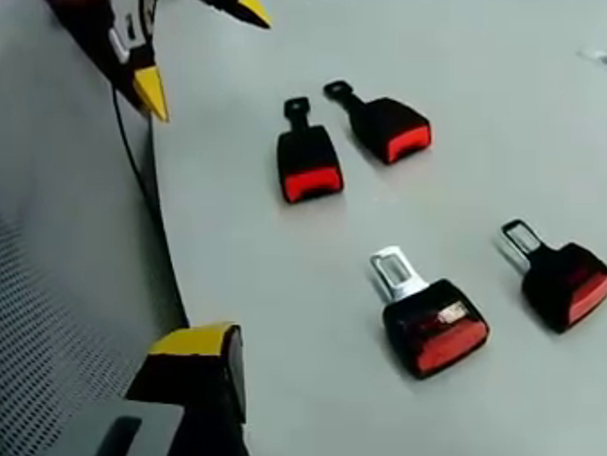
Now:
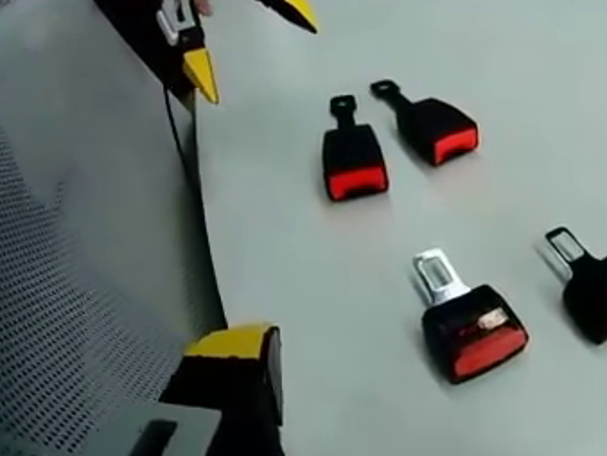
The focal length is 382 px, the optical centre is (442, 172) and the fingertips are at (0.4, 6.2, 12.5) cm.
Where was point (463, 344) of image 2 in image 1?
[425, 338]
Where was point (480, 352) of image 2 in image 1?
[442, 347]
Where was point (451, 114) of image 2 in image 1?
[404, 112]
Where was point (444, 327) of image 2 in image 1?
[404, 323]
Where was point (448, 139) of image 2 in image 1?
[401, 137]
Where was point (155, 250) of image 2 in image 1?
[114, 257]
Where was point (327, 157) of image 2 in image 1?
[282, 159]
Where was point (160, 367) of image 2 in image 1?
[125, 370]
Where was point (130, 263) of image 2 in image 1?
[90, 270]
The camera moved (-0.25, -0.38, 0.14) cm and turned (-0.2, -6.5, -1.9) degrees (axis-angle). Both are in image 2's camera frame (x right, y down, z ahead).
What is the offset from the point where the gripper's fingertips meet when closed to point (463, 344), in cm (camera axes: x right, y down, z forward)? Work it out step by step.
In image 1: (425, 338)
Lens distortion: too large to triangulate
Depth ~ 19.4 cm
Right of the camera ~ 1.2 cm
Down from the camera ~ 9.4 cm
Offset = (right, down, depth) - fingertips = (1.2, 9.4, 19.4) - (0.4, 6.2, 12.5) = (0.8, 3.2, 6.9) cm
Between the fingers? no
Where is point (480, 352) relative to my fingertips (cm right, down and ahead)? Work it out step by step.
In image 1: (442, 347)
Lens distortion: too large to triangulate
Depth ~ 19.3 cm
Right of the camera ~ 2.1 cm
Down from the camera ~ 10.0 cm
Offset = (right, down, depth) - fingertips = (2.1, 10.0, 19.3) - (0.4, 6.2, 12.5) = (1.7, 3.8, 6.8) cm
Between the fingers? no
